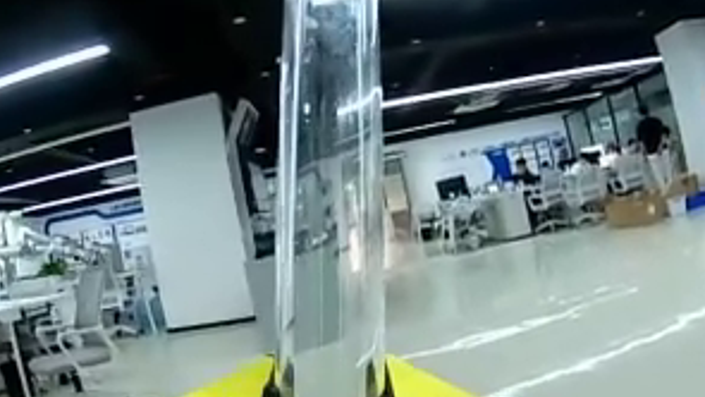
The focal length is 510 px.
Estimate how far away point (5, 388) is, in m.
3.07
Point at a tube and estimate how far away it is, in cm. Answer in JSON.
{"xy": [330, 233], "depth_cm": 10.0}
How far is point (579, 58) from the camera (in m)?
5.50
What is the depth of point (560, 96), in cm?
598.6
